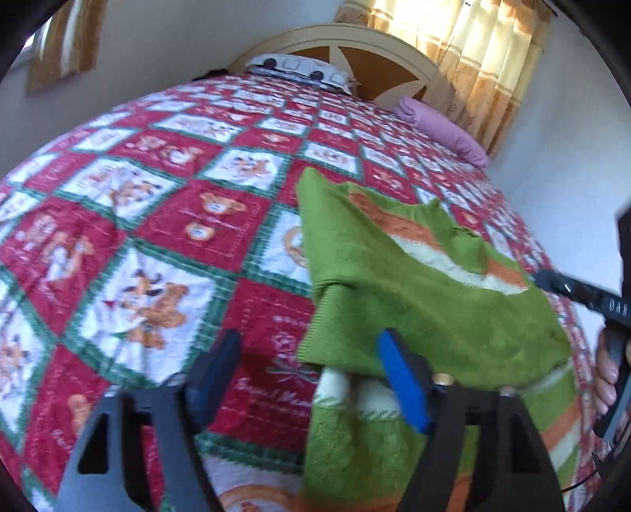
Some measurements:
1. At what distance from the camera does the spot at pixel (243, 210) appear (centimetres)? Digits only.
18.5
2. Pick the nearer of the spot at pixel (143, 235) and the spot at pixel (482, 205).
spot at pixel (143, 235)
3. What's the depth to the spot at pixel (345, 226) (centimetres)? Digits only.
15.9
4. please estimate depth for the spot at pixel (154, 262)
Report lengths in centimetres. Digits only.
12.8
5. What's the camera depth reading for the spot at pixel (312, 358) (centimetres)? Digits only.
10.1
6. Next, the distance between the spot at pixel (345, 226) and the spot at pixel (312, 358). Report lengths in centimetres. Digits only.
9.2
7. Distance of the spot at pixel (217, 397) from the lens (centimetres)? Digits only.
7.2
